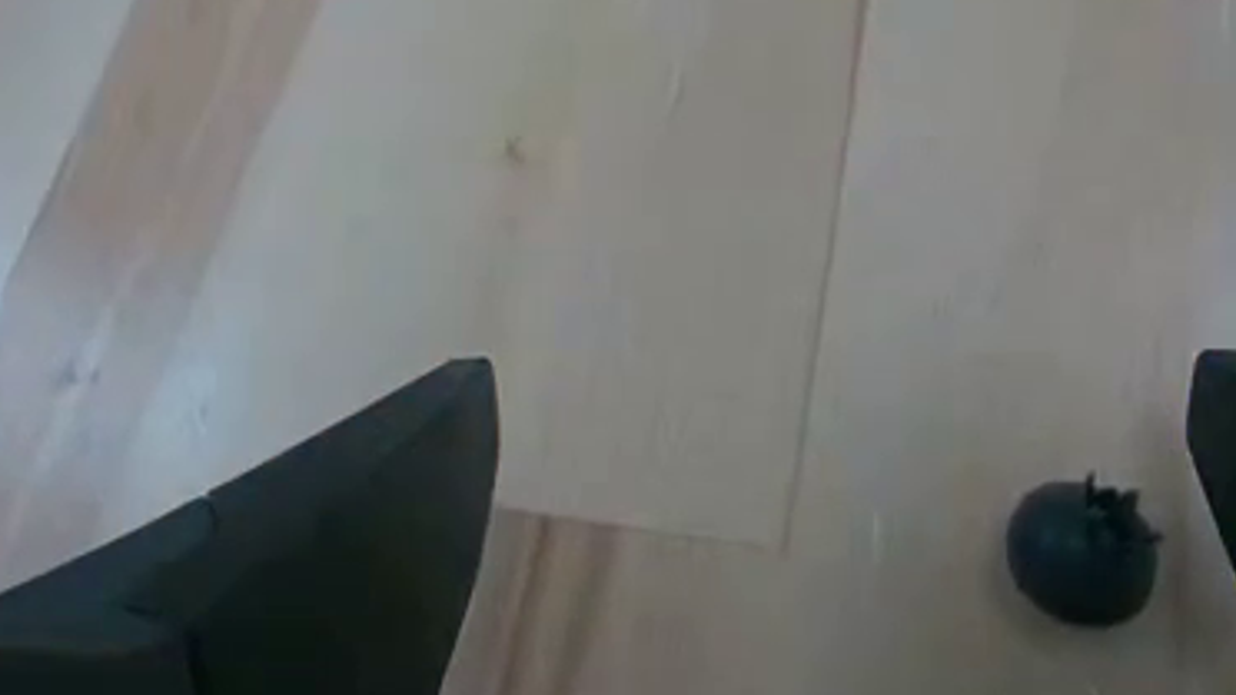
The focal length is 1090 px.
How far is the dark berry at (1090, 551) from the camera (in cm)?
11.2
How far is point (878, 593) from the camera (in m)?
0.123
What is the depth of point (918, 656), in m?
0.119
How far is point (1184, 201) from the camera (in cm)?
13.4
